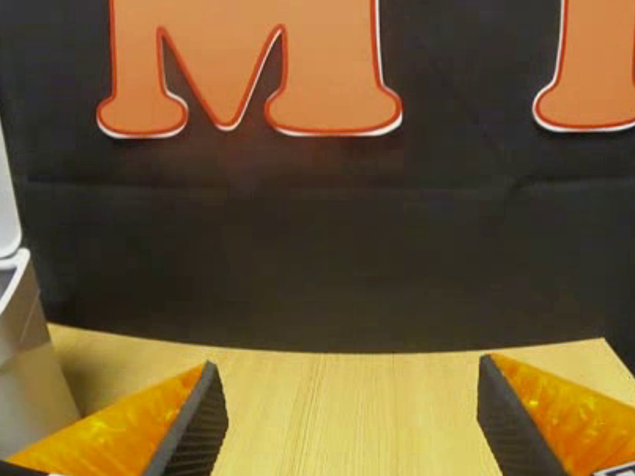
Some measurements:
The distance from the camera to pixel (92, 273) is 29 inches.
The picture puts pixel (467, 438) at a depth of 22 inches.
The camera is separated from pixel (429, 368) by 28 inches.
Pixel (339, 405) is at a depth of 25 inches.
Relative to the camera, pixel (24, 131) sits at a depth of 24 inches.
The z-distance from the camera to pixel (446, 276) is 26 inches.
